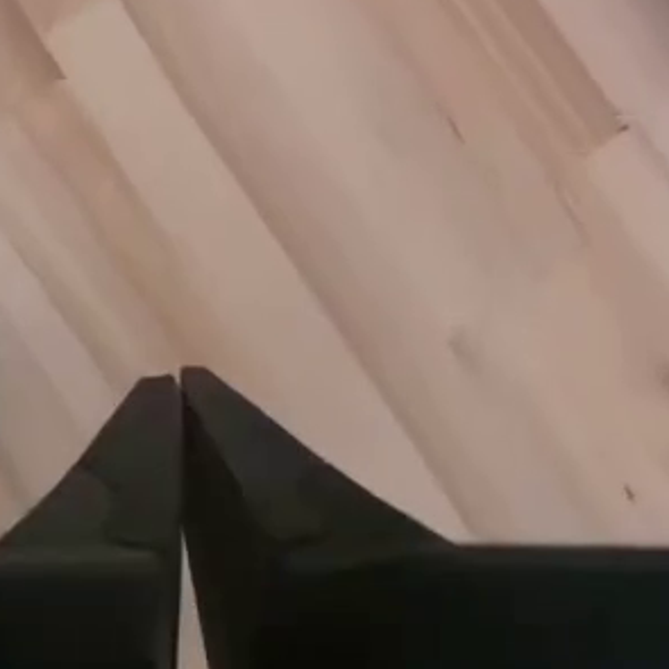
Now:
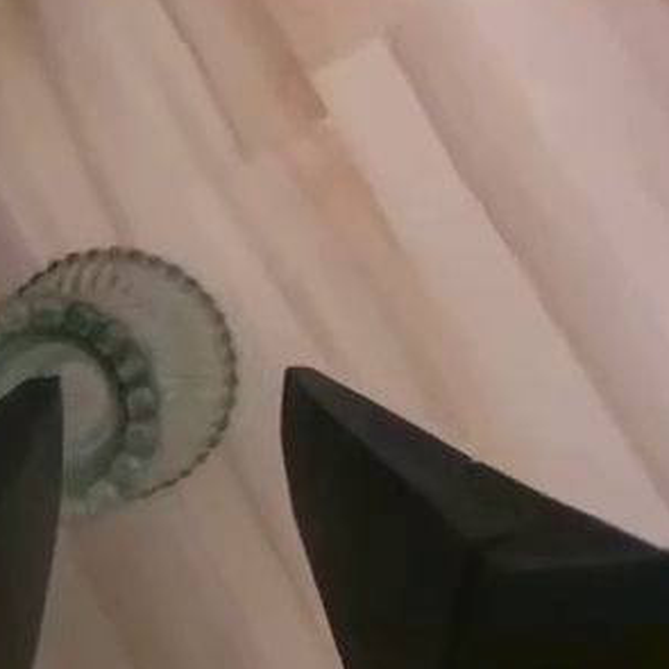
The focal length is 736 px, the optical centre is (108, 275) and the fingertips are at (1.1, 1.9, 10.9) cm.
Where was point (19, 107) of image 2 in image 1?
out of view
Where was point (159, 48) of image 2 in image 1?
out of view
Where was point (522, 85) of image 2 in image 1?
[255, 33]
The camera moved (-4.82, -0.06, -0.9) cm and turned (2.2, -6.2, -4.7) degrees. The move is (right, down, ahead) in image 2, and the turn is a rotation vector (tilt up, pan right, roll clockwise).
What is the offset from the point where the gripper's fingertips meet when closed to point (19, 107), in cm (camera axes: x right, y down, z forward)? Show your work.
Match in image 1: out of view, so can't triangulate
Depth ≈ 21.6 cm
Right of the camera = (x - centre x) * depth / focal length = (19 - 108) * 21.6 / 736 = -2.6 cm
Down from the camera = (y - centre y) * depth / focal length = (107 - 275) * 21.6 / 736 = -4.9 cm
Offset = (right, down, depth) - fingertips = (-2.6, -4.9, 21.6) - (1.1, 1.9, 10.9) = (-3.7, -6.8, 10.7) cm
Between the fingers? no
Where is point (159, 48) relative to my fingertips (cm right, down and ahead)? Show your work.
Match in image 1: out of view, so can't triangulate
Depth ≈ 21.2 cm
Right of the camera = (x - centre x) * depth / focal length = (159 - 108) * 21.2 / 736 = 1.5 cm
Down from the camera = (y - centre y) * depth / focal length = (48 - 275) * 21.2 / 736 = -6.5 cm
Offset = (right, down, depth) - fingertips = (1.5, -6.5, 21.2) - (1.1, 1.9, 10.9) = (0.4, -8.4, 10.3) cm
Between the fingers? no
